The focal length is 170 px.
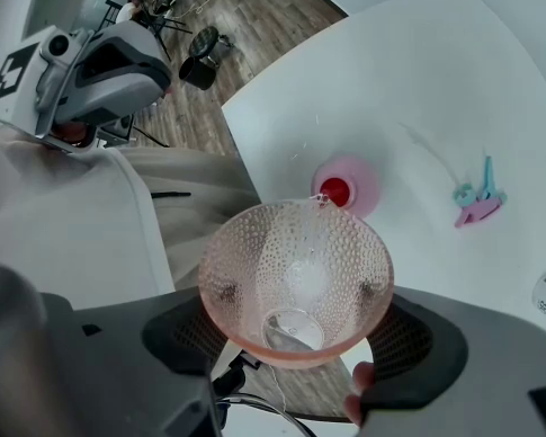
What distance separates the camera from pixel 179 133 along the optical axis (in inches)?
63.28

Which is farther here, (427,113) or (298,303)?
(427,113)

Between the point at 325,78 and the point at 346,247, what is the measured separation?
0.899ft

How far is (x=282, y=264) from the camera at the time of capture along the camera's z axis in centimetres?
9.3

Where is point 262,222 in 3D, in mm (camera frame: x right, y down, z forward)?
(-5, 2, 89)

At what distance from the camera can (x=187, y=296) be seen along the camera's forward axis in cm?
7.0

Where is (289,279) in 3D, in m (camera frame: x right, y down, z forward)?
(0.009, 0.035, 0.094)

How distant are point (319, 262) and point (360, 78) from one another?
0.899ft

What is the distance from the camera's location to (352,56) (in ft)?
0.593

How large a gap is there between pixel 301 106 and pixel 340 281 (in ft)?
0.875

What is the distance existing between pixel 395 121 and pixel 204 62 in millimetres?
1873

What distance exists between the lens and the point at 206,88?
4.360 ft

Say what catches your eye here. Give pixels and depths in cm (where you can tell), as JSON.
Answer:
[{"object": "pink container", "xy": [349, 187]}, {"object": "dimpled pink cup", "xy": [285, 255], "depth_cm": 9.2}]

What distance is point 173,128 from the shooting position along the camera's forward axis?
64.91 inches

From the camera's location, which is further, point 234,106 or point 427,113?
point 234,106

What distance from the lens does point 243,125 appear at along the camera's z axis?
298mm

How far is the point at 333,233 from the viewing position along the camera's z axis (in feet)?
0.275

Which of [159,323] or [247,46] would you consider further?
[247,46]
